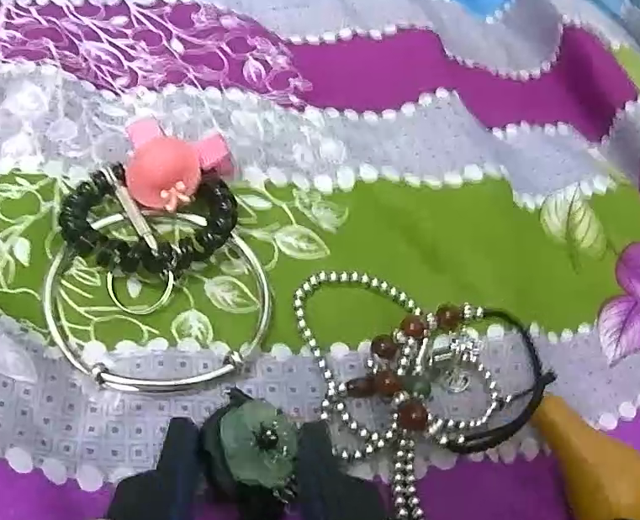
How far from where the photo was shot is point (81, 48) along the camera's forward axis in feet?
0.650

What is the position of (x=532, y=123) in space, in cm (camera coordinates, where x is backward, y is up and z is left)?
(-26.0, 7.5, -11.7)

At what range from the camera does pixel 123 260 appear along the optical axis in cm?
14.2

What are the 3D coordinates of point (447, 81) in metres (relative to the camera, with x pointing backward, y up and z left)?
(-0.234, 0.086, -0.063)

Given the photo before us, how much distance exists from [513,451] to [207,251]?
0.110 m

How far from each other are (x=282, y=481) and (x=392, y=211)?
0.337ft

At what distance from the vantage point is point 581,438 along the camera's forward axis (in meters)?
0.131

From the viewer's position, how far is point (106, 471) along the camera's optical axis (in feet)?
0.350

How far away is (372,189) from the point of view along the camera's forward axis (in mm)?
187

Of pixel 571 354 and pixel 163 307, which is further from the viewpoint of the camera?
pixel 571 354

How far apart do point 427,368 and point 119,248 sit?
97 millimetres

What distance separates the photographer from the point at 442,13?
0.989ft

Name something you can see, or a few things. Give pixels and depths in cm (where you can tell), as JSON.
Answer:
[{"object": "pink hat clip", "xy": [166, 170], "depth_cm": 15.6}, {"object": "green flower pendant", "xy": [252, 438], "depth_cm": 11.6}, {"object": "striped floral cloth", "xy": [425, 91], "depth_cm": 22.8}, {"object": "black bead bracelet", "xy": [88, 233]}, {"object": "silver bangle", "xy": [156, 316]}]

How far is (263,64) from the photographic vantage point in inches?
8.70

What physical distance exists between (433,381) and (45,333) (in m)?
0.110

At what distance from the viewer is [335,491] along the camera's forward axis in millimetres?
91

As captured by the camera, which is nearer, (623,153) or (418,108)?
(418,108)

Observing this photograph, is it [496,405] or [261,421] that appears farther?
[496,405]
